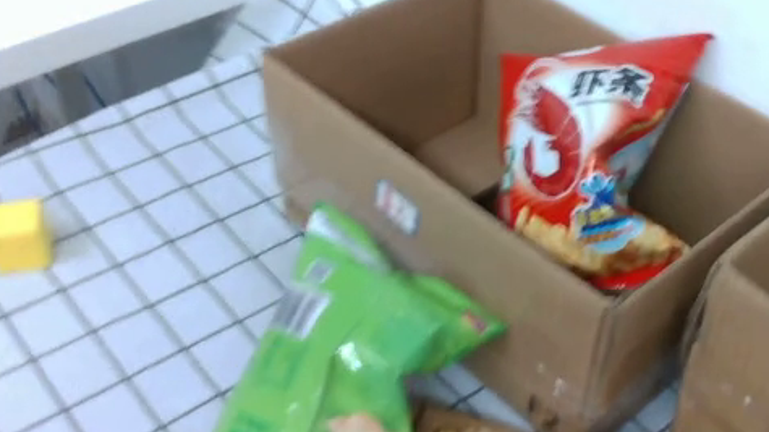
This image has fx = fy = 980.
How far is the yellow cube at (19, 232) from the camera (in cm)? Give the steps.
Physical size: about 5.0 cm
Endpoints: (19, 199), (19, 272)
Size in pixels = 272 - 199 = 73 px
Depth = focal length * physical size / size in pixels = 980 * 5.0 / 73 = 67.1 cm
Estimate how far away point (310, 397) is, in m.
0.515
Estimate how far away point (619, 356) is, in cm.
53.3
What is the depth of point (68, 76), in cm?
86.6
